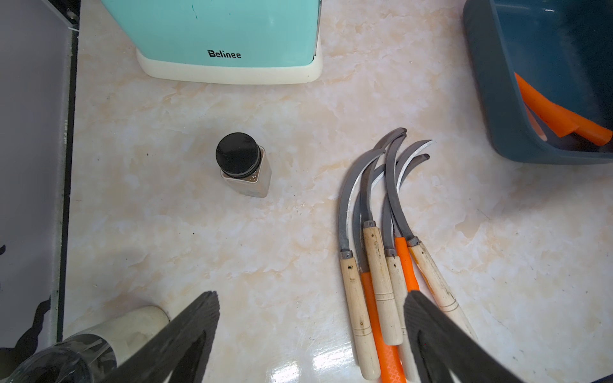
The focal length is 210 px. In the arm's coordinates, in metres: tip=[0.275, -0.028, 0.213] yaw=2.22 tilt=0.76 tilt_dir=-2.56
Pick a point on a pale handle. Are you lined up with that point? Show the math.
Pale handle: pixel (373, 242)
Spot straight below the gripper: (299, 268)
Offset right in the image ≈ 0.096 m
Offset up in the image ≈ 0.030 m
Image right, in the arm's axes = (cos(yaw), sin(yaw)) = (cos(2.22), sin(2.22)) = (-0.605, 0.797)
Image up, in the arm's axes = (-sin(yaw), cos(yaw)) = (-0.797, -0.605)
Move = offset right * image right + offset up * image up = 0.096 * (-0.605, 0.797) + 0.030 * (-0.797, -0.605) = (-0.082, 0.058) m
New position = tip + move = (0.275, -0.028) + (-0.082, 0.058) = (0.193, 0.030) m
Distance to move = sqrt((-0.082)^2 + 0.058^2) = 0.100 m
Lined up (within 0.02 m)? 0.100 >= 0.02, so no
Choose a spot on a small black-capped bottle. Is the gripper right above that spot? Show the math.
Small black-capped bottle: pixel (243, 164)
Spot straight below the gripper: (299, 268)
Offset right in the image ≈ -0.058 m
Offset up in the image ≈ 0.098 m
Image right, in the arm's axes = (cos(yaw), sin(yaw)) = (cos(2.22), sin(2.22)) = (-0.605, 0.797)
Image up, in the arm's axes = (-sin(yaw), cos(yaw)) = (-0.797, -0.605)
Move = offset right * image right + offset up * image up = -0.058 * (-0.605, 0.797) + 0.098 * (-0.797, -0.605) = (-0.043, -0.106) m
New position = tip + move = (0.275, -0.028) + (-0.043, -0.106) = (0.232, -0.134) m
Distance to move = sqrt((-0.043)^2 + (-0.106)^2) = 0.114 m
Lined up (within 0.02 m)? 0.114 >= 0.02, so no
